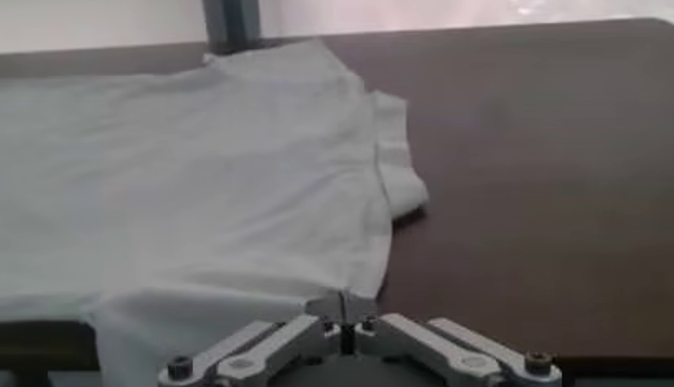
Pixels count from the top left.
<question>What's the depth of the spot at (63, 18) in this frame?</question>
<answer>0.944 metres</answer>
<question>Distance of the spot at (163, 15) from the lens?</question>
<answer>0.947 metres</answer>
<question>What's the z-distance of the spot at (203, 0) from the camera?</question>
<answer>0.921 metres</answer>
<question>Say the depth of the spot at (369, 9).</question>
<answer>0.943 metres</answer>
